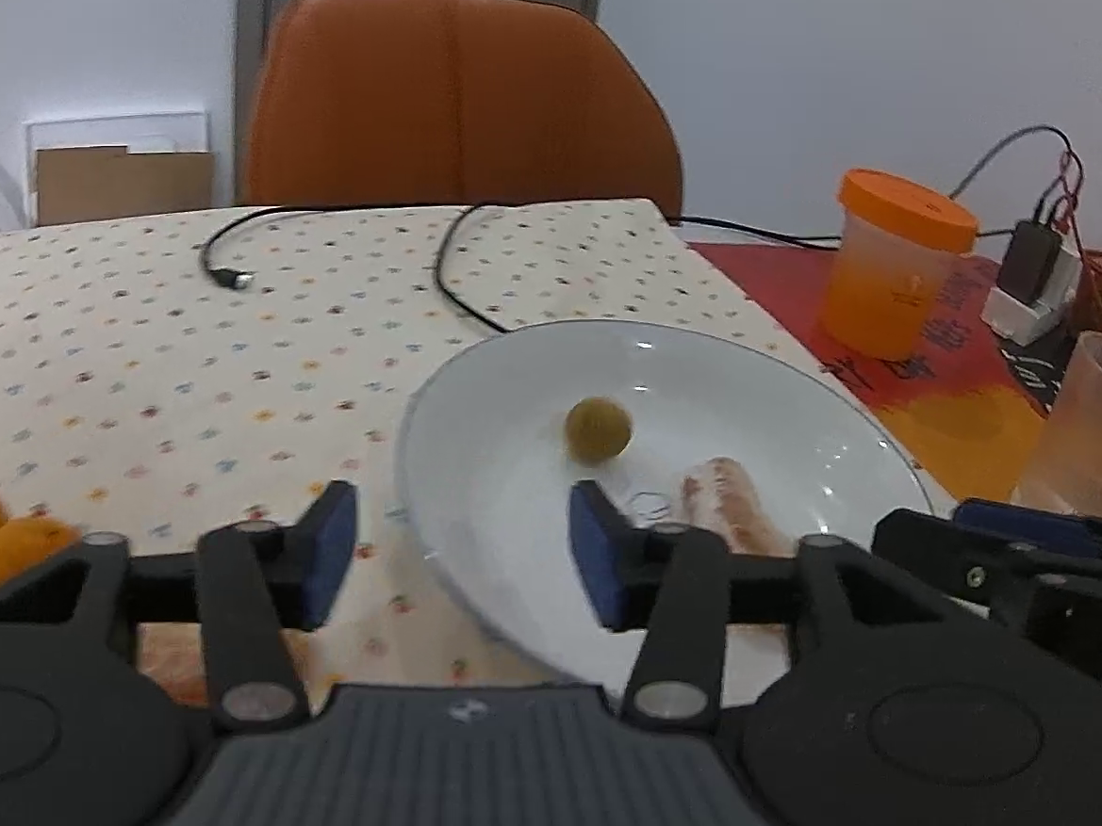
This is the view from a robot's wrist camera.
Q1. Estimate the small round yellow-green fruit at x=597, y=426's real width, not how big it looks in the image. Measure in mm. Leave out the unit.
A1. 28

